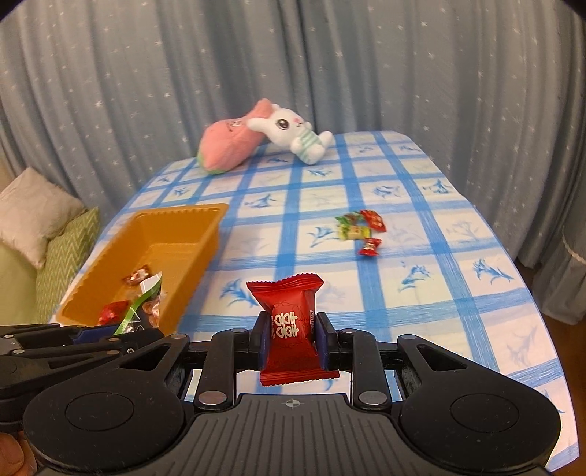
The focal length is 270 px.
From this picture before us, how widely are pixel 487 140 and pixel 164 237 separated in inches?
45.01

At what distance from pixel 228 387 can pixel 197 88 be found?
3.072 feet

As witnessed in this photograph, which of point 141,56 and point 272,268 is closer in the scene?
point 272,268

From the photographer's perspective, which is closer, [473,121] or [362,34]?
[362,34]

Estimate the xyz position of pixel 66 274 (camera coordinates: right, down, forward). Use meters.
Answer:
(-0.839, 0.076, 0.758)

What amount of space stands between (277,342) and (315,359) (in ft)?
0.07

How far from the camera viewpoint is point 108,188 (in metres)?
1.04

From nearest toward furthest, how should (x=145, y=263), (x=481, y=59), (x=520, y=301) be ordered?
(x=520, y=301), (x=145, y=263), (x=481, y=59)

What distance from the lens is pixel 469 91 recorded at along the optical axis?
27.11 inches

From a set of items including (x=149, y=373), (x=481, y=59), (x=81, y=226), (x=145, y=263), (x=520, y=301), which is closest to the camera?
(x=149, y=373)

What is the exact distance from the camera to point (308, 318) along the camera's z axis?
0.13 m

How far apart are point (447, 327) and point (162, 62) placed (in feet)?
3.33

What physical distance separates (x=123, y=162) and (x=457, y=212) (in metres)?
1.12

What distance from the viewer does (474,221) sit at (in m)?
0.39

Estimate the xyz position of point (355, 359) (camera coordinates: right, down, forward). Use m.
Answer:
(0.019, 0.032, 0.077)

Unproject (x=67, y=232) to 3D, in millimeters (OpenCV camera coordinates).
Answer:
(-891, -85, 814)

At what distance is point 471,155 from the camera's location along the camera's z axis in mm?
881

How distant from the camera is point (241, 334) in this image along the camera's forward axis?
0.315 feet

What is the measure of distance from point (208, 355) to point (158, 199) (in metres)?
0.68

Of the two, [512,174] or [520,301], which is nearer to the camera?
[520,301]

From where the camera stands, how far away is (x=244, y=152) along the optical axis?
65.5 cm

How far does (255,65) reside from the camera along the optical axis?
66.2 cm

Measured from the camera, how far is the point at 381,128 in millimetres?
812
